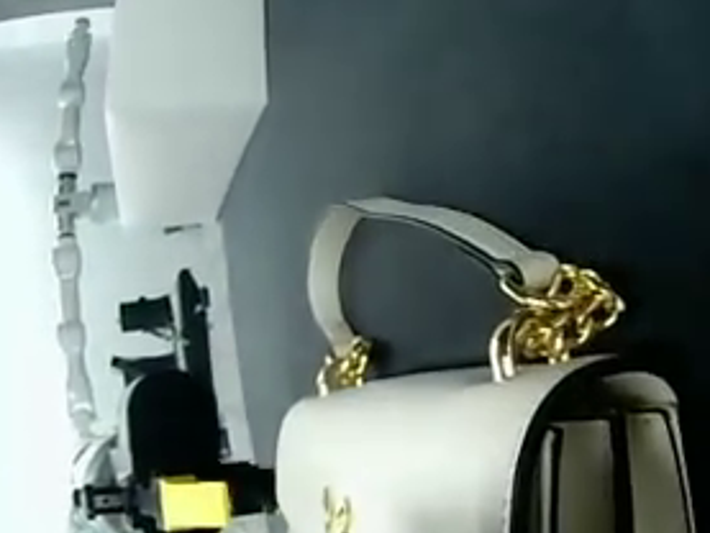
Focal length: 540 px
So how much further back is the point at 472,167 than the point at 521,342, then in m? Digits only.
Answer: 0.058
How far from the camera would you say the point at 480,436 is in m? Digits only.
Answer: 0.101
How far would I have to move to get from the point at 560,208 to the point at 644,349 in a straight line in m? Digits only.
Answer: 0.047
